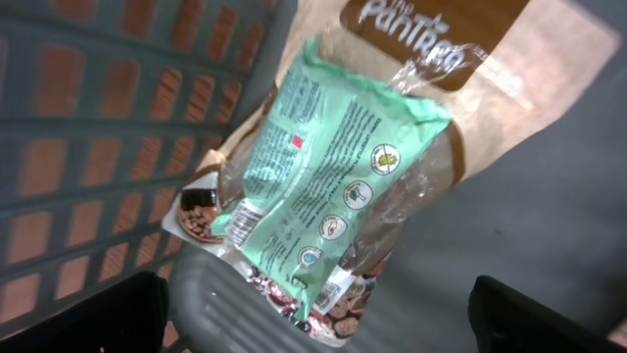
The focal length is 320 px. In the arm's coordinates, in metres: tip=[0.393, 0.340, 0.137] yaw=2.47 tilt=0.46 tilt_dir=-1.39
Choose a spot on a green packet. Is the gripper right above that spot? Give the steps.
Green packet: pixel (323, 168)
Going straight down, the gripper lands at: (354, 234)
Error right in the image ≈ -0.016 m
Error up in the image ≈ 0.030 m
Image right, in the arm's axes = (cos(yaw), sin(yaw)) = (cos(2.47), sin(2.47)) = (-0.783, 0.622)
Image up, in the arm's axes = (-sin(yaw), cos(yaw)) = (-0.622, -0.783)
Move = error right * image right + error up * image up = -0.016 * (-0.783, 0.622) + 0.030 * (-0.622, -0.783) = (-0.006, -0.033) m
Goal = tip + move = (0.393, 0.340) + (-0.006, -0.033) = (0.387, 0.307) m
Distance to move = sqrt((-0.006)^2 + (-0.033)^2) = 0.034 m
Lined up (within 0.02 m)? 0.034 >= 0.02, so no
